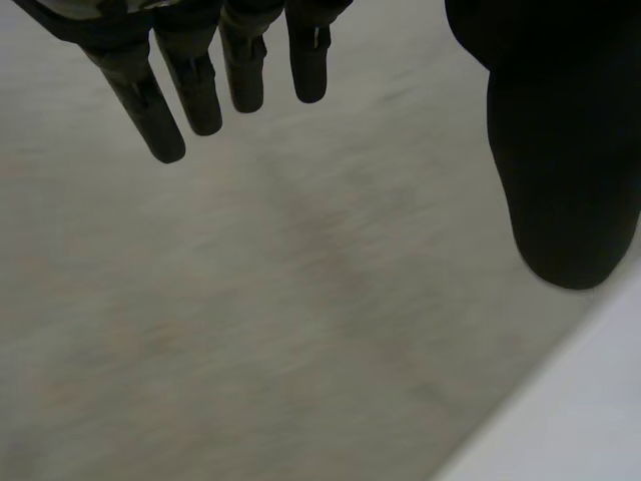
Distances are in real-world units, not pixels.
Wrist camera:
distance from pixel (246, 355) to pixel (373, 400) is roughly 20.4 cm
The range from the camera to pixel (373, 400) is 59.8 cm.
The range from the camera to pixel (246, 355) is 57.2 cm.
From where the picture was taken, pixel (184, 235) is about 59.4 cm away.
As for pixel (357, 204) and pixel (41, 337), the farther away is pixel (357, 204).
